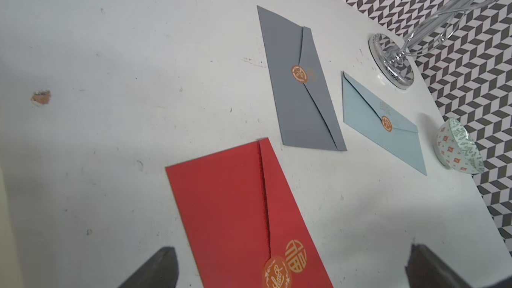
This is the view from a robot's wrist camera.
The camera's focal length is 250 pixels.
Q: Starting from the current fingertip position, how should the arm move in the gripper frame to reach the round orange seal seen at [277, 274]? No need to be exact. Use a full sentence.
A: Head 4 mm to the left, 138 mm down and 77 mm forward.
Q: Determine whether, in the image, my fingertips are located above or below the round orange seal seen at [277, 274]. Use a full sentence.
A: In the image, the fingertips are above the round orange seal seen at [277, 274].
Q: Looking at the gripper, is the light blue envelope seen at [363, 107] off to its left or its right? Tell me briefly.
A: Right, no doubt.
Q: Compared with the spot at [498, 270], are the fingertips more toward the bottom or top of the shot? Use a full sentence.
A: The fingertips are nearer the top of the shot than the spot at [498, 270].
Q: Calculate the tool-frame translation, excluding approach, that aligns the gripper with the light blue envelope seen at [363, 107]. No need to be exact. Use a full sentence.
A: It's 148 mm to the right and 116 mm down in the gripper's frame.
